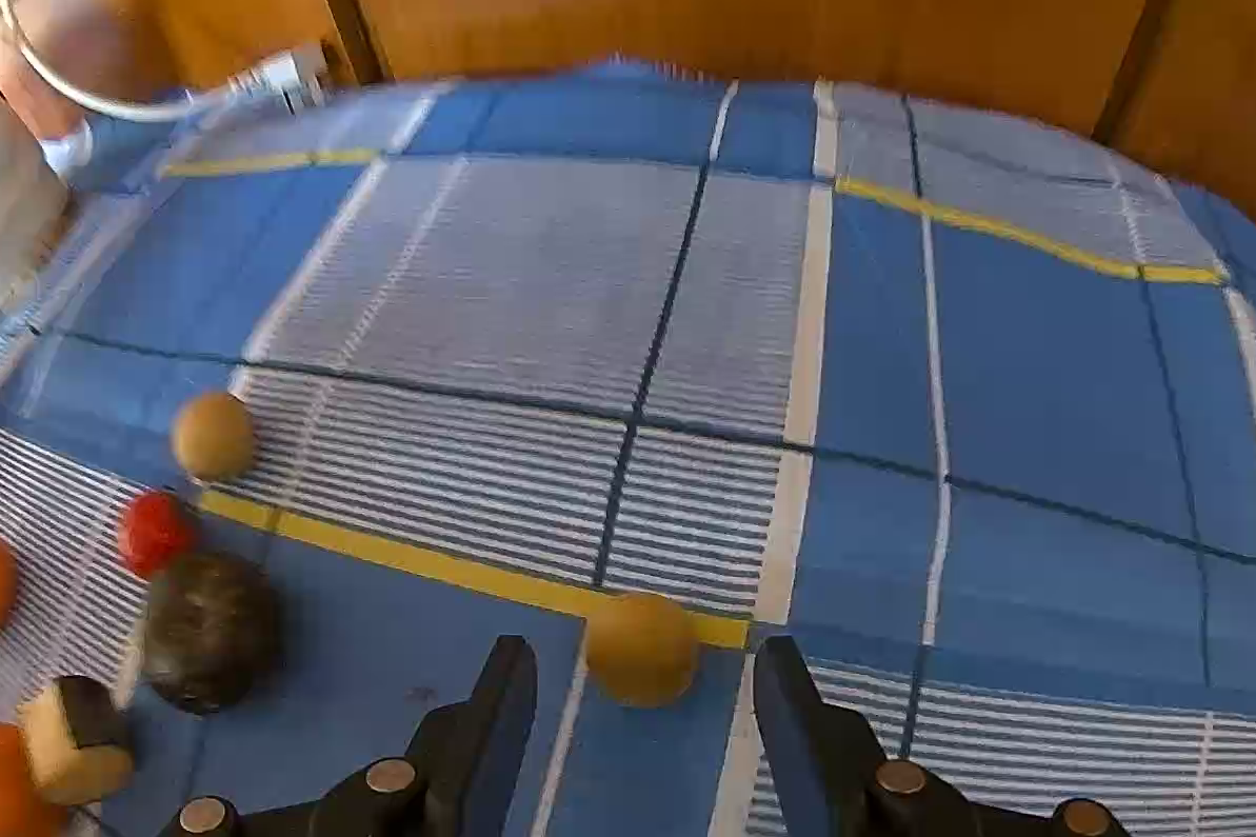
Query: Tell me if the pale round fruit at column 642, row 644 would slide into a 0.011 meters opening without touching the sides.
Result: no
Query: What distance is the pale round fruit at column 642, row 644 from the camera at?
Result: approximately 12.4 centimeters
